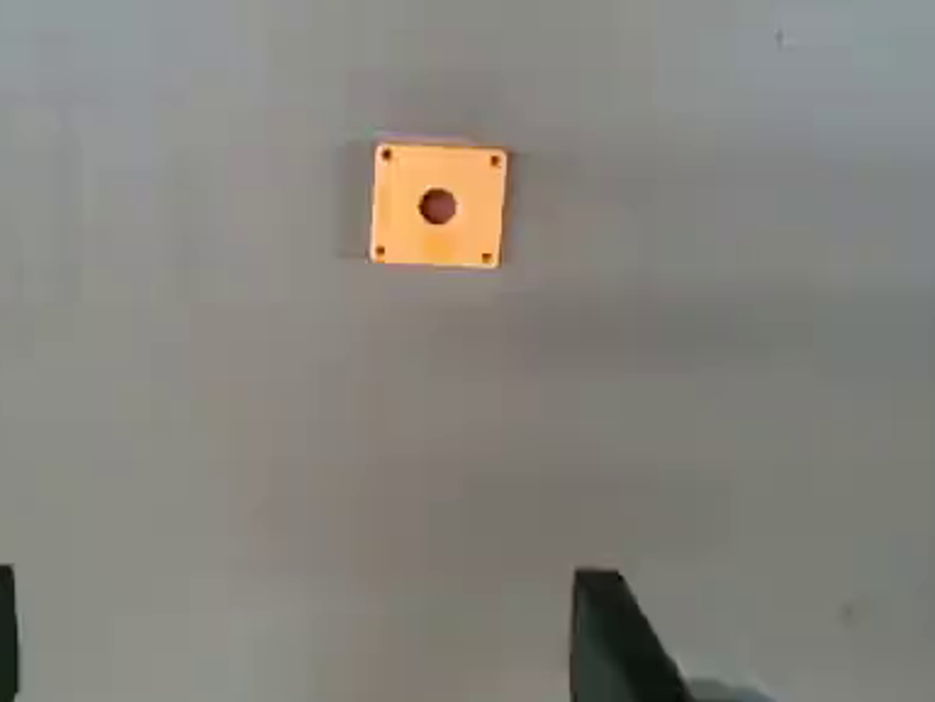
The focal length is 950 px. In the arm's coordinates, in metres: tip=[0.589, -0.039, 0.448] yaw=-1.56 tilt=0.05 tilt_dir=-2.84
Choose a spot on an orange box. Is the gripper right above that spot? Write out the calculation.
Orange box: pixel (434, 191)
Going straight down, the gripper lands at: (338, 233)
Gap right in the image ≈ 0.058 m
Gap up in the image ≈ 0.028 m
Image right, in the arm's axes = (cos(yaw), sin(yaw)) = (cos(-1.56), sin(-1.56)) = (0.011, -1.000)
Image up, in the arm's axes = (-sin(yaw), cos(yaw)) = (1.000, 0.011)
Move = gap right × image right + gap up × image up = 0.058 × (0.011, -1.000) + 0.028 × (1.000, 0.011) = (0.029, -0.058) m
Target = tip + move = (0.589, -0.039) + (0.029, -0.058) = (0.618, -0.097) m
Distance to move = √(0.029² + (-0.058)²) = 0.065 m
Lined up (within 0.02 m)? 0.065 ≥ 0.02, so no
